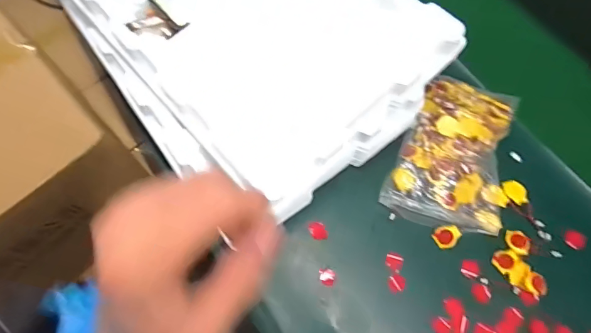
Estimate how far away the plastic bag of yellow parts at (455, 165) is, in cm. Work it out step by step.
Endpoints: (480, 88), (435, 226)
Real span ≈ 15.4 cm
Apparent span = √((480 − 435)² + (226 − 88)²) = 145 px
Focal length ≈ 390 px
Depth = focal length × real span / apparent span = 390 × 15.4 / 145 = 41.4 cm
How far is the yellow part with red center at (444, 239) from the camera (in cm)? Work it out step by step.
Endpoints: (431, 235), (462, 235)
Real span ≈ 3.2 cm
Apparent span = 462 − 431 = 31 px
Depth = focal length × real span / apparent span = 390 × 3.2 / 31 = 40.3 cm
